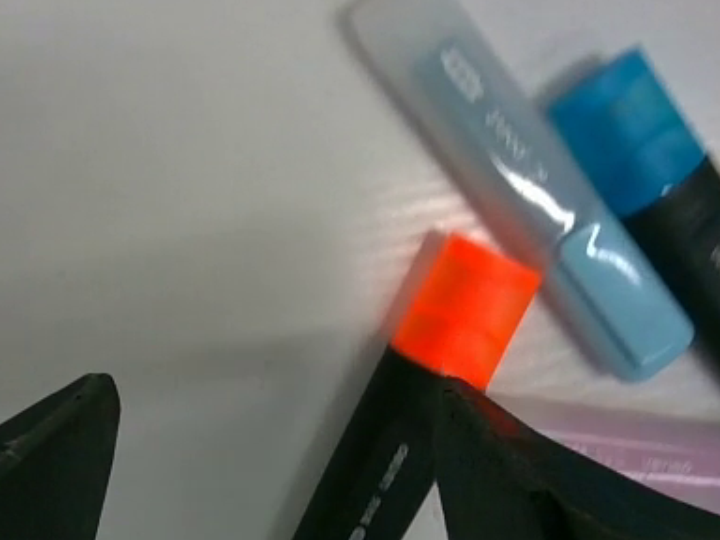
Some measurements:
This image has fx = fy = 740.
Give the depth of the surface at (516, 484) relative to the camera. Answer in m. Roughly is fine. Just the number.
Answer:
0.09
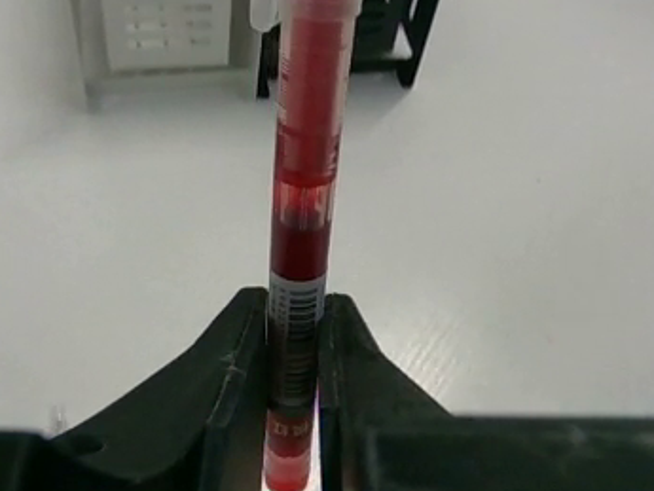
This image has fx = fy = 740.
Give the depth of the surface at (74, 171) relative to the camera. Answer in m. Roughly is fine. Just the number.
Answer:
0.44
